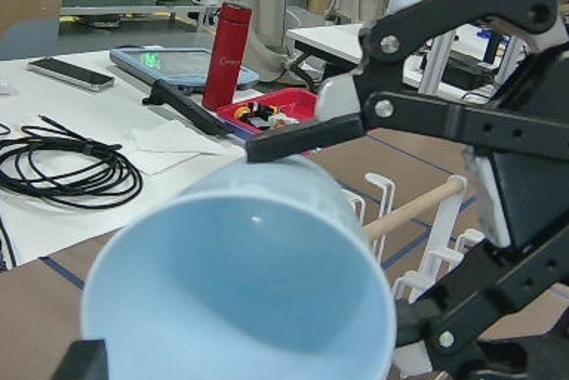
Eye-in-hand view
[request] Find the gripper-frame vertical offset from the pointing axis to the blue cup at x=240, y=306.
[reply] 0.8in down
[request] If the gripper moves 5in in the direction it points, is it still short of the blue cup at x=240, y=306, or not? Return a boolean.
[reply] False
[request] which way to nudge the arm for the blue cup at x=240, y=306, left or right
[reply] Left
